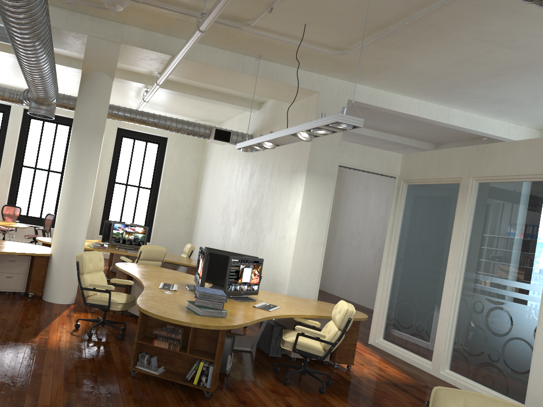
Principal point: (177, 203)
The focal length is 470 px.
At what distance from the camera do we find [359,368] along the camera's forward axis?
21.6ft

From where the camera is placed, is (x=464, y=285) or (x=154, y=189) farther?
(x=154, y=189)

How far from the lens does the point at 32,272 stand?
739cm

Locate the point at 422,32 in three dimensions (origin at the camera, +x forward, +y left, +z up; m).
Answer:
(5.84, -3.05, 2.12)

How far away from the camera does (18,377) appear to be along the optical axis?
4.27 meters

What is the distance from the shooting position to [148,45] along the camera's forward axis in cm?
731

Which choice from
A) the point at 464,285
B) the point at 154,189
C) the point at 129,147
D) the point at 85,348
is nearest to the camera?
the point at 85,348

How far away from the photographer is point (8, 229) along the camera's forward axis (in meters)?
11.7

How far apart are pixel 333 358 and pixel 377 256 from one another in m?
7.52

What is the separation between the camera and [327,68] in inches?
301

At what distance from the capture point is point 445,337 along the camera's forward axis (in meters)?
6.79

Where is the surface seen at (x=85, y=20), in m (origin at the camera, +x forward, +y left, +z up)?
(7.09, 1.39, 2.76)

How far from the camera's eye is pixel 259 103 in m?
10.6

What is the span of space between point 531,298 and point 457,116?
4028mm

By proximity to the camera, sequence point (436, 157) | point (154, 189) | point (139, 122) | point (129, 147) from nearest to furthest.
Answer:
point (436, 157) < point (139, 122) < point (154, 189) < point (129, 147)

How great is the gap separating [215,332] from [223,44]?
4607mm

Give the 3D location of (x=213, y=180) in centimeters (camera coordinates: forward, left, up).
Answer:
(1313, -100, 63)

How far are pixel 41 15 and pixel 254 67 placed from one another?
3955 mm

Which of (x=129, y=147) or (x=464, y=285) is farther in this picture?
(x=129, y=147)

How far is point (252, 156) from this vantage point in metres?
10.5

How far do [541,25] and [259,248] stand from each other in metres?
5.54

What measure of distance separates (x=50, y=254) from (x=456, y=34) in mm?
6350

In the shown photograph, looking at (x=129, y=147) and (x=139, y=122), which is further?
(x=129, y=147)
